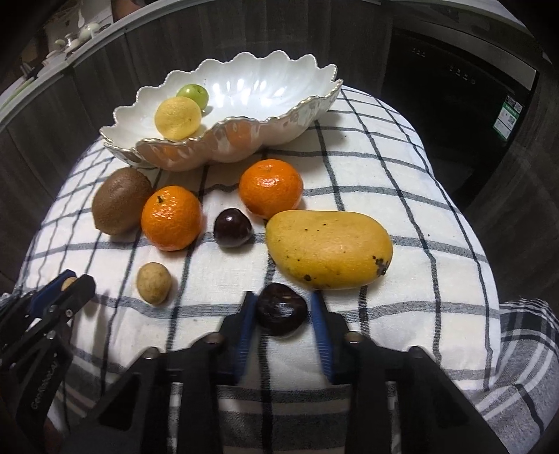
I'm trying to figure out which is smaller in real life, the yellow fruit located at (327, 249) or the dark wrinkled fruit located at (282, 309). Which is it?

The dark wrinkled fruit

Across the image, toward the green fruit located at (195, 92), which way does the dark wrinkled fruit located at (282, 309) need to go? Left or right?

Left

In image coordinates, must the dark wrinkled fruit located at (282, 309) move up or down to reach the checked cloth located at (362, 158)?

Up

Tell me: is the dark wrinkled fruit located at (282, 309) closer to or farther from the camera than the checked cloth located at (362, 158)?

Closer

